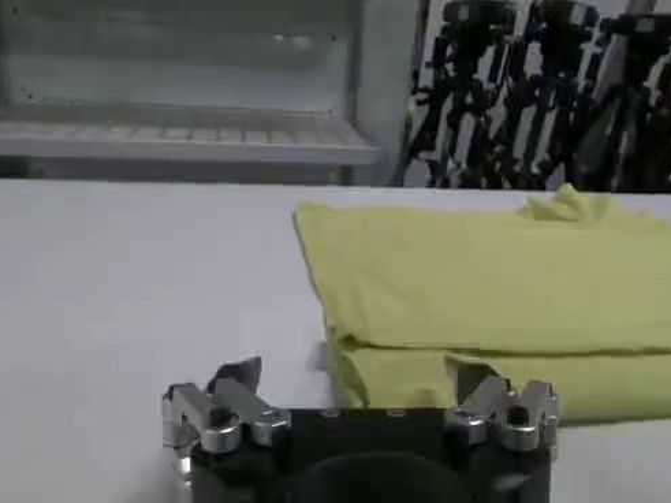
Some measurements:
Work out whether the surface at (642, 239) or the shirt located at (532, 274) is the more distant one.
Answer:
the surface at (642, 239)
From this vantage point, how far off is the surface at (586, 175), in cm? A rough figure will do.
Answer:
about 144 centimetres
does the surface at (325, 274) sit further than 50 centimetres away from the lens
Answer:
no
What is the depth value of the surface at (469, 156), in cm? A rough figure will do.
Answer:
about 111 centimetres
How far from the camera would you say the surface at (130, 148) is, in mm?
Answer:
about 902 millimetres
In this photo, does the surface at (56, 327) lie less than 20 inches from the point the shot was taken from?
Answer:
yes
